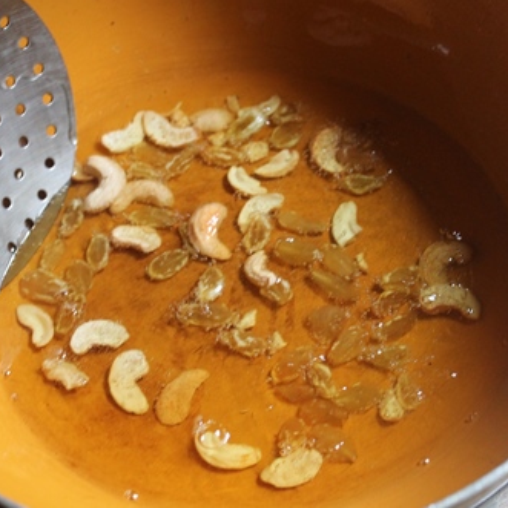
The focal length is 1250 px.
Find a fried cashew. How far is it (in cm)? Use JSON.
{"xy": [223, 448], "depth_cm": 43.9}
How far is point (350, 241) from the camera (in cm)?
49.1
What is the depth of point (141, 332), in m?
0.473
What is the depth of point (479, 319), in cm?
46.5
